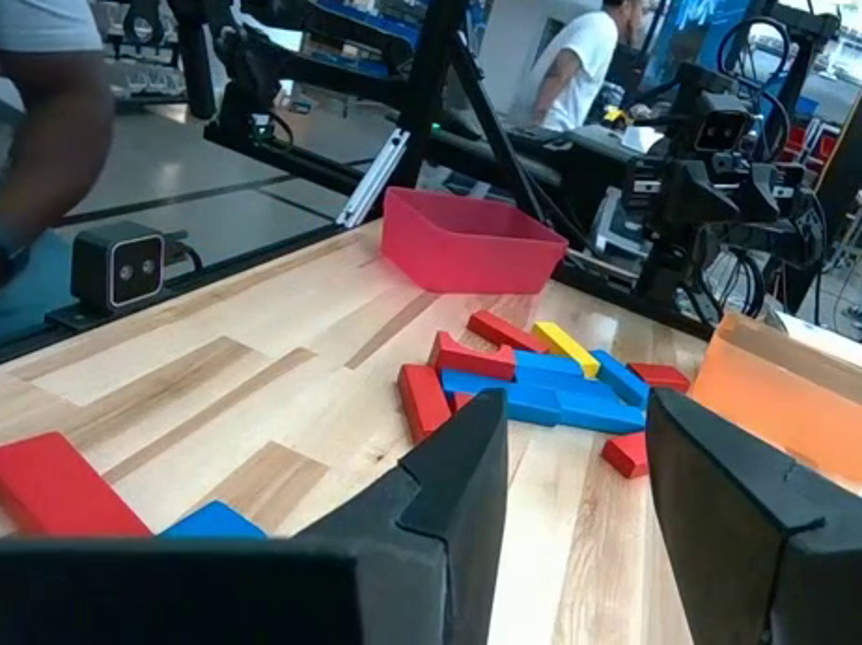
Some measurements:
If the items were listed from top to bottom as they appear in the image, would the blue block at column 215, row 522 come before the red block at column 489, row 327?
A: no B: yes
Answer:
A
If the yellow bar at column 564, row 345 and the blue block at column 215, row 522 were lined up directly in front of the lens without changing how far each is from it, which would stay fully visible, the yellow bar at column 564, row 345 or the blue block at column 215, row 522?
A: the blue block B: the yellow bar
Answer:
A
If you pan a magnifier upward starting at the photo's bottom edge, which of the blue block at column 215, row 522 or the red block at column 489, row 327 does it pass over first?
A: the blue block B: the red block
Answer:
A
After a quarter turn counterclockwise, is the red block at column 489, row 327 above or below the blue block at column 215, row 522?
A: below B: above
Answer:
B
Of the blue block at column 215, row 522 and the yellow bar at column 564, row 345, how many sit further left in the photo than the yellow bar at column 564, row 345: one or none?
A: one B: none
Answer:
A
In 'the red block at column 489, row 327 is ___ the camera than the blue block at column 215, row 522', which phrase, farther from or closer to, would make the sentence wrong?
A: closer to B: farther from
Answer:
A
